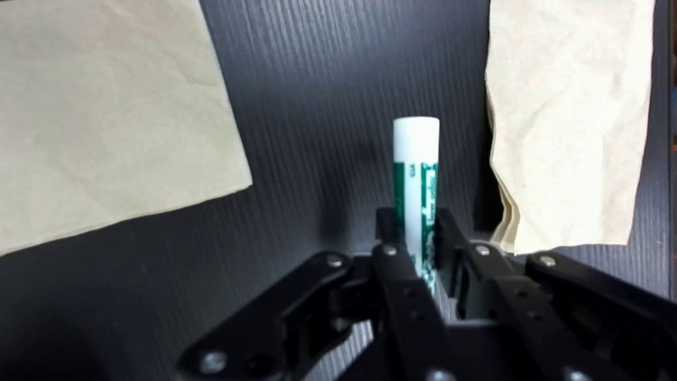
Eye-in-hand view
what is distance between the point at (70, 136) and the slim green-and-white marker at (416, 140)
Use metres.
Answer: 0.159 m
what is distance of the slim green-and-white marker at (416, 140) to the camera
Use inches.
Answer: 5.9 in
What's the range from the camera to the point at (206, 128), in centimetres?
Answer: 19.2 cm
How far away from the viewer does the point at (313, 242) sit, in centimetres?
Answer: 21.5 cm
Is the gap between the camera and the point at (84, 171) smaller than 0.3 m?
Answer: yes
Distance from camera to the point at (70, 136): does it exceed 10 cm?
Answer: yes
